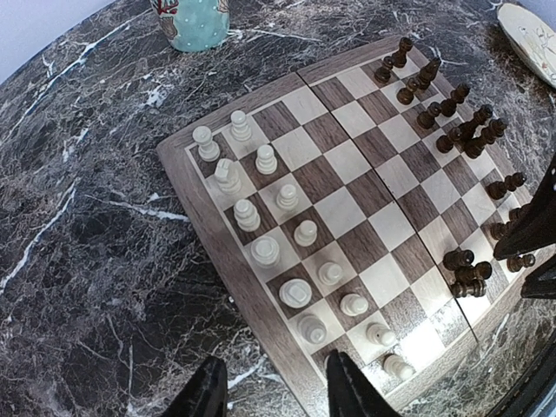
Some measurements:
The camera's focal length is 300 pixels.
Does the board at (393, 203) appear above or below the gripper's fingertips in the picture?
Above.
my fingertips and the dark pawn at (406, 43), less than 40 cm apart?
yes
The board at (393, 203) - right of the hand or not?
yes
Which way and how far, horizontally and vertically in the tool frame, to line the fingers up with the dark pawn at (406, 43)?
Right 12.3 cm and up 13.5 cm.
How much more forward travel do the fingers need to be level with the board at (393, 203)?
Approximately 14.0 cm.
